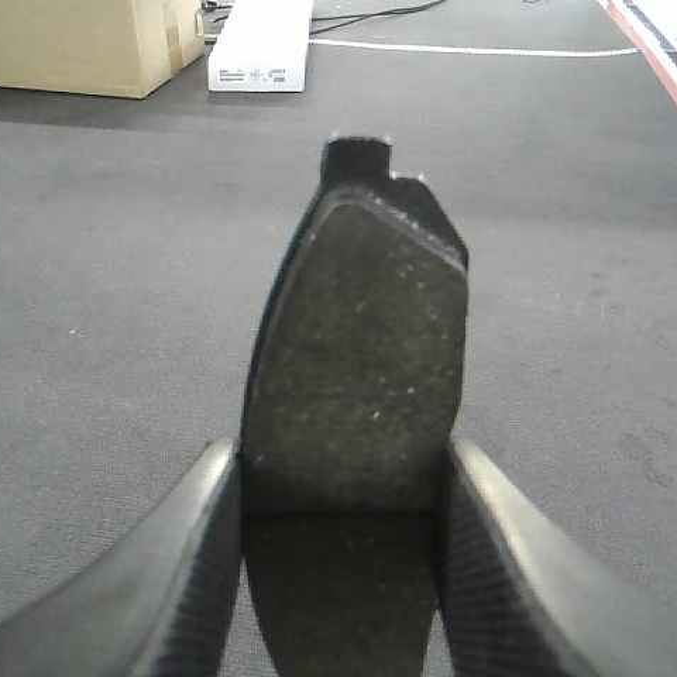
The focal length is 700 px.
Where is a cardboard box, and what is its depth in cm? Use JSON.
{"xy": [45, 43], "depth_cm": 96.9}
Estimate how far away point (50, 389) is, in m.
0.49
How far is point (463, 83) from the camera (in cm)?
106.5
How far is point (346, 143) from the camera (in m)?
0.11
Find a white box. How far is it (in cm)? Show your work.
Position in the image: (263, 48)
Edges: (215, 46), (309, 46)
Size in the image = 309 - 215 = 94 px
Real size: about 14.2 cm
Depth = focal length * real size / size in the image = 700 * 14.2 / 94 = 105.7 cm
